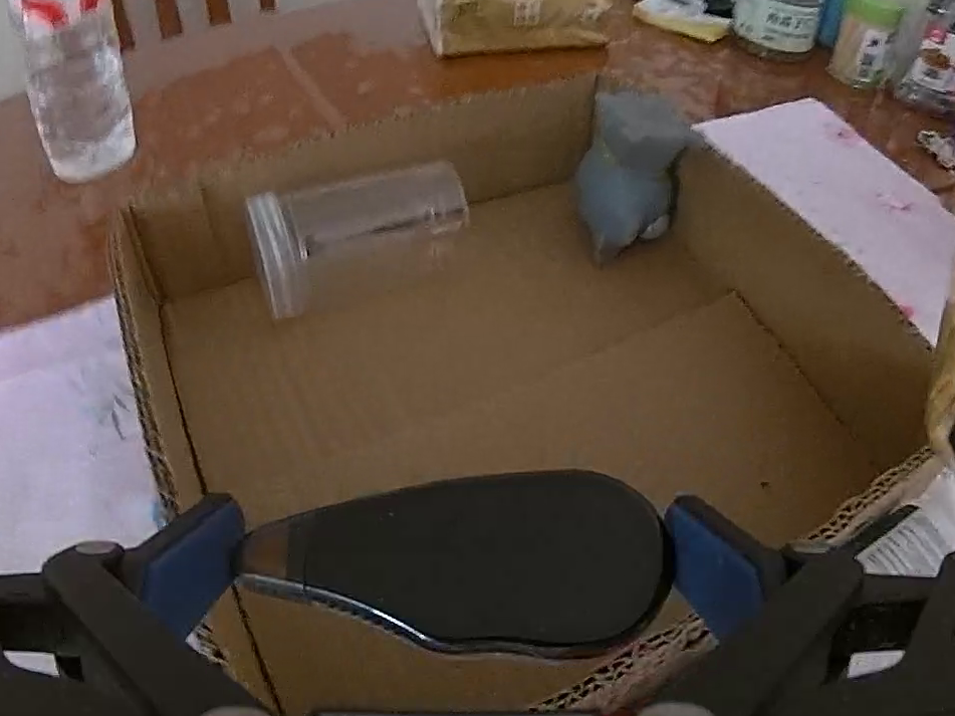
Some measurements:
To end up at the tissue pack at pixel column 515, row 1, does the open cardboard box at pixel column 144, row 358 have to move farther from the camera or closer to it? farther
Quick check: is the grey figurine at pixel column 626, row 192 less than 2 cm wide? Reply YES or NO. NO
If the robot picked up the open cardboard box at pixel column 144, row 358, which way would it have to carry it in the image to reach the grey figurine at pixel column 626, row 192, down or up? up
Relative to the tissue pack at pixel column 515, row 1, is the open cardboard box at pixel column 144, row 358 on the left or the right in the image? left
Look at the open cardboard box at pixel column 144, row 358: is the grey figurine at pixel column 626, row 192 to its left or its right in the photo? right
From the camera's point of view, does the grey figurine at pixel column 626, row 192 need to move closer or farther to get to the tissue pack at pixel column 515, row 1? farther
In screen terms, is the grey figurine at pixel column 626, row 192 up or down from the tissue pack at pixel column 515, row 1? down
